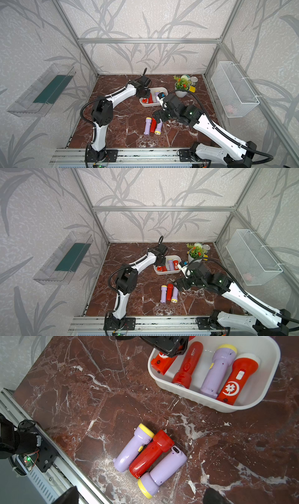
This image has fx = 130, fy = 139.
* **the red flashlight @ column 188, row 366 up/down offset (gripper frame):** up: 6.1 cm
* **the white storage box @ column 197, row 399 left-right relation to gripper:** right
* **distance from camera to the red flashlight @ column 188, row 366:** 30.7 cm
